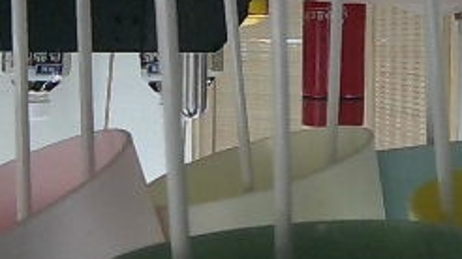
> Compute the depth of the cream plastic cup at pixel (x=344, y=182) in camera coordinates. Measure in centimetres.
24.8 centimetres
